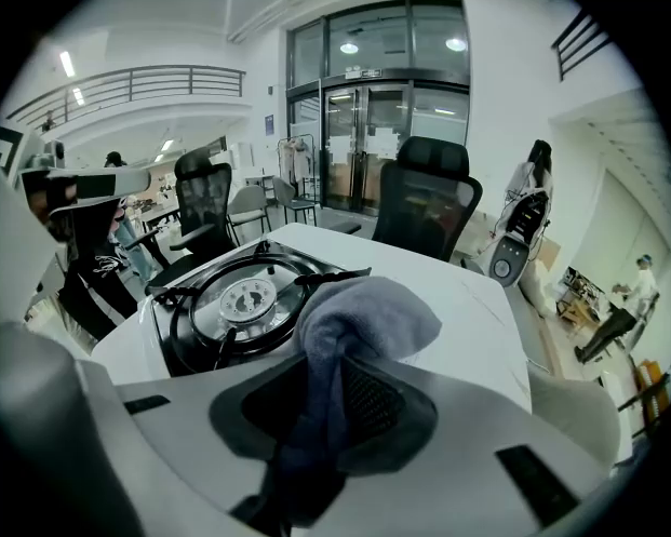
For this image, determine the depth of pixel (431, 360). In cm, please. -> 19.1 cm
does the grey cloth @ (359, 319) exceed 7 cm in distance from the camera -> yes
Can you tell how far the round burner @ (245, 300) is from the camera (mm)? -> 167 mm
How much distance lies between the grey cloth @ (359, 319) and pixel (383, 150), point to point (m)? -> 3.238 m
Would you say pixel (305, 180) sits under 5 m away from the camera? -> yes
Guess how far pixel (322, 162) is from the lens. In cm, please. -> 302.0 cm
